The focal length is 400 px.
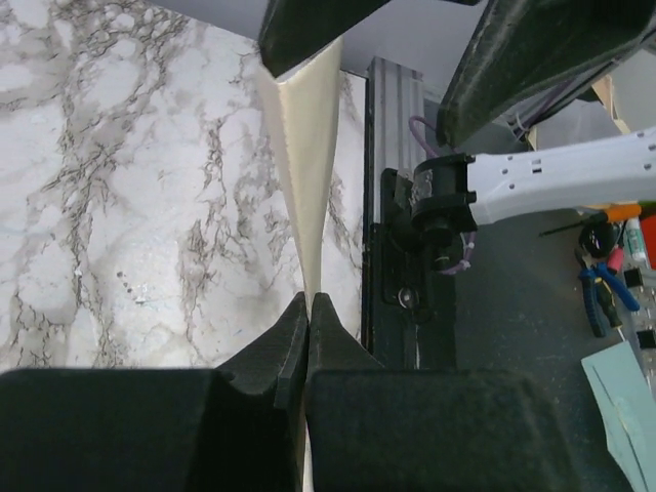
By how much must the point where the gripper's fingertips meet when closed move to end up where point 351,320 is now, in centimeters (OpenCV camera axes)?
(3.1, 6.6, 34.2)

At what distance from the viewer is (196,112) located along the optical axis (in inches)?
19.85

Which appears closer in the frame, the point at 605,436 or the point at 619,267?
the point at 605,436

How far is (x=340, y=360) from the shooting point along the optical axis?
0.084 meters

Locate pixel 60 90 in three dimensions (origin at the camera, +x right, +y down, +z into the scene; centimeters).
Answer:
(-30.4, -18.0, 44.7)

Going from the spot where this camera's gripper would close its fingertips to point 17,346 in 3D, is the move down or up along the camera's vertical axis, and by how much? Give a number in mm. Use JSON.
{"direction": "down", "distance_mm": 67}

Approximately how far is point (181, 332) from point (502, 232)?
494 mm

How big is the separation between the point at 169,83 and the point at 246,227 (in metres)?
0.211

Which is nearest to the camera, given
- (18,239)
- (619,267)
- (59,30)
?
(18,239)

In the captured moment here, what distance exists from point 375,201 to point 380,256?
0.083m

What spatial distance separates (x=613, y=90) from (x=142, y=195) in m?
0.897

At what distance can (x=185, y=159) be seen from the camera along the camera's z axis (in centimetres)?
47.8

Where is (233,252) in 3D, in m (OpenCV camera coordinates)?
(-0.113, 0.002, 0.462)

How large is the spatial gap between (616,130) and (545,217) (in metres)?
0.267

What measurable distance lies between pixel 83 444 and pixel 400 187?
56.9 centimetres

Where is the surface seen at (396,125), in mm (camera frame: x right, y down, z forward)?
(101, -197, 630)

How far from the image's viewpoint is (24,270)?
377 mm

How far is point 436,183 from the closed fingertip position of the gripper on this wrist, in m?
0.324

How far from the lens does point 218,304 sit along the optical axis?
0.436 m

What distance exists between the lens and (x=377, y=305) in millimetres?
507

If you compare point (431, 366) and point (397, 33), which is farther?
point (397, 33)

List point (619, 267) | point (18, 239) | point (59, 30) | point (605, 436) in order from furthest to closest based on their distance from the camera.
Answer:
point (619, 267)
point (605, 436)
point (59, 30)
point (18, 239)

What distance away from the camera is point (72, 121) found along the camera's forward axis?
0.440m

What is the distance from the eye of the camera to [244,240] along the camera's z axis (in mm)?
473

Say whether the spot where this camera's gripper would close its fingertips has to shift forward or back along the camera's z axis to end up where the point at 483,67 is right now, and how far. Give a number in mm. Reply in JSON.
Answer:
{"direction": "back", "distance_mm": 56}

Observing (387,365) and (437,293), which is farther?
(437,293)

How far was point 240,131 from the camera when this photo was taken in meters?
0.519
